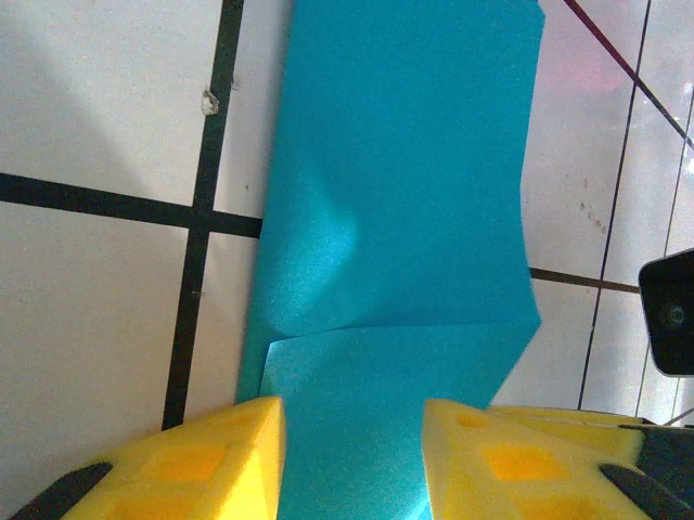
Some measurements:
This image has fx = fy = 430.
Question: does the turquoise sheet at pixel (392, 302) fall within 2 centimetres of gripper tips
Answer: No.

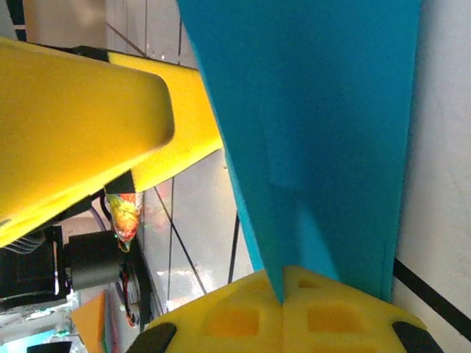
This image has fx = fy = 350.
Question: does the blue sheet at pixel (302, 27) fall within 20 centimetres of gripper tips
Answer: Yes.

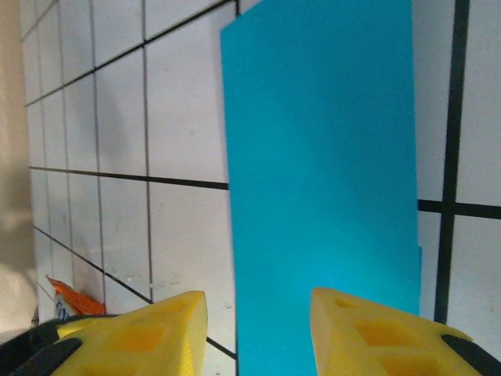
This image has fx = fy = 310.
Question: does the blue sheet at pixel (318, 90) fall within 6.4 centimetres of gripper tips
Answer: No.

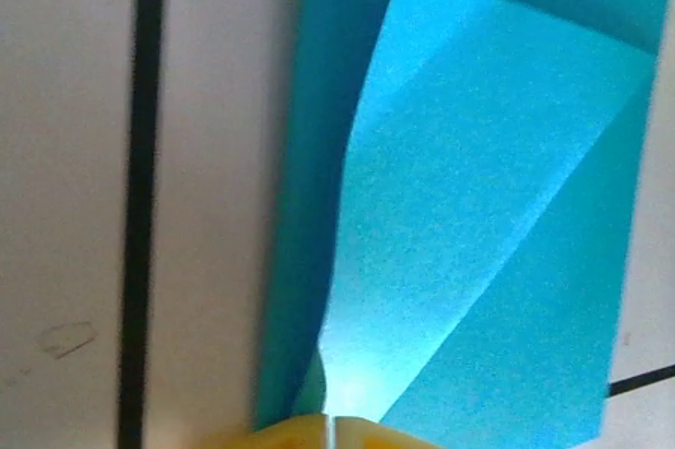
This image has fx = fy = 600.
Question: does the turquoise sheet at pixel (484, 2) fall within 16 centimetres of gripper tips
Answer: Yes.

